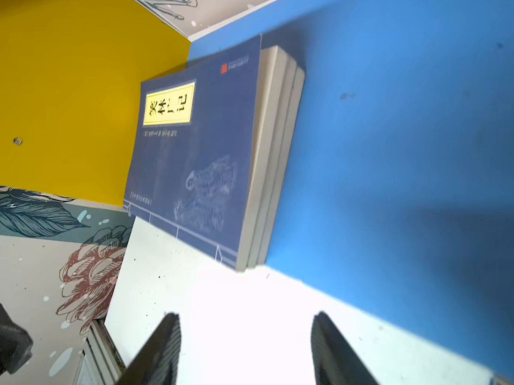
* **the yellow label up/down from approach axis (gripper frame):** up by 32mm
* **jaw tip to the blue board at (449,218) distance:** 96mm
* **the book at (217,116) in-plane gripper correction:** left by 18mm, up by 38mm
